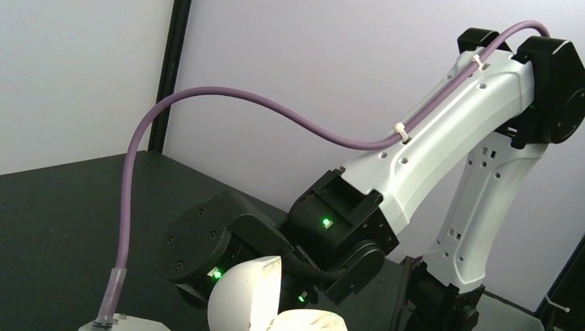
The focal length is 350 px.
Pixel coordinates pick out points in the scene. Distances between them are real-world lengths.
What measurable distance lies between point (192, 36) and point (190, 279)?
0.820m

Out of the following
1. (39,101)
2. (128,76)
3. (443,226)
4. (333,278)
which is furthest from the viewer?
(128,76)

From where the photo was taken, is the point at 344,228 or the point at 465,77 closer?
the point at 344,228

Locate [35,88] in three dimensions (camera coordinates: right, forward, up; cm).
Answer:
(-47.0, 65.6, 14.1)

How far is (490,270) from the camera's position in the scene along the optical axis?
727 mm

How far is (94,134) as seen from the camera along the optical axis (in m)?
0.815

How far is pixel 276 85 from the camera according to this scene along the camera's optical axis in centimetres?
83.8

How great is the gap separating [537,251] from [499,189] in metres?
0.457

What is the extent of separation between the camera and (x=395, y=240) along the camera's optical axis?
282 millimetres

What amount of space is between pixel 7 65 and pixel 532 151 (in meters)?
0.779

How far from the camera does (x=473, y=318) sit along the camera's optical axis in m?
0.417

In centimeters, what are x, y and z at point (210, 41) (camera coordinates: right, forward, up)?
(-20.3, 88.5, 30.7)

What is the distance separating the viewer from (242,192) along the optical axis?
2.860ft

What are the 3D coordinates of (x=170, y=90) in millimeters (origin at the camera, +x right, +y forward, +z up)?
(-324, 948, 198)

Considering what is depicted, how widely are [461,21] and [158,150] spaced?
80.1 cm

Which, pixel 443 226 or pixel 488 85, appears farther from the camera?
pixel 443 226

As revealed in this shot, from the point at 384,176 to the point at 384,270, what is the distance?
1.609 feet

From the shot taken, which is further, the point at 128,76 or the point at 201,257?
the point at 128,76

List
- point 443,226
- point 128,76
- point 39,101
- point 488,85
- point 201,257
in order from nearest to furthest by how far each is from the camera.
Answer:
point 201,257, point 488,85, point 443,226, point 39,101, point 128,76

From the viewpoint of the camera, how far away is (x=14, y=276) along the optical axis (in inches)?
17.06

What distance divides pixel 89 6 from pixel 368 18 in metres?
0.551

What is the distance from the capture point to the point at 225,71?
88.4cm

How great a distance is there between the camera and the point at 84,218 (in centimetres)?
58.4
